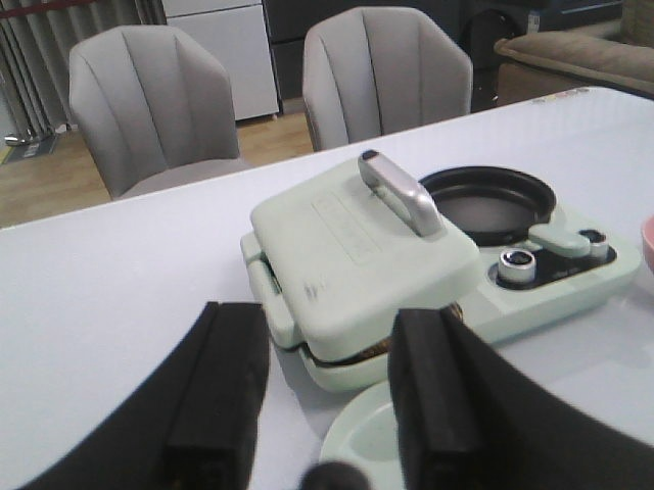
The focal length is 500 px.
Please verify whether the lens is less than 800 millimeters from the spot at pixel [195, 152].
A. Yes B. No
B
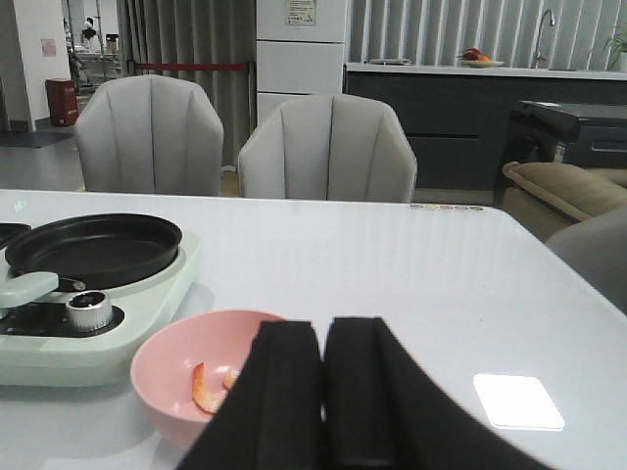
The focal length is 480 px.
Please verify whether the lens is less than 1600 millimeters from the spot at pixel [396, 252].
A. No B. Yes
B
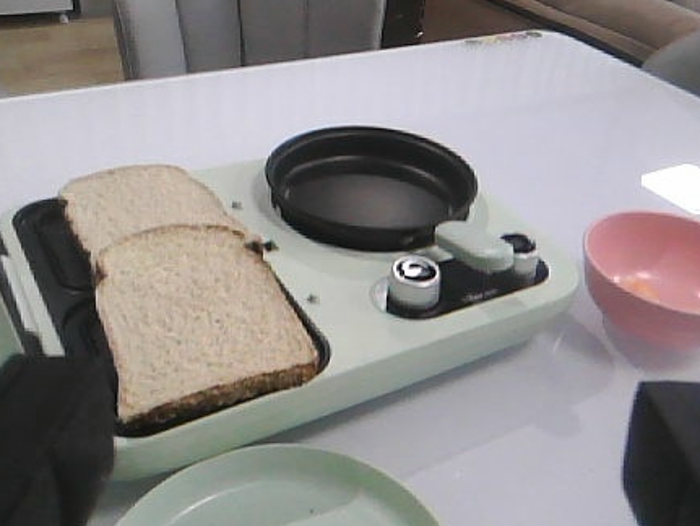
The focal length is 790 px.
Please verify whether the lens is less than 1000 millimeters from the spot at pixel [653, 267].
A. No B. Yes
B
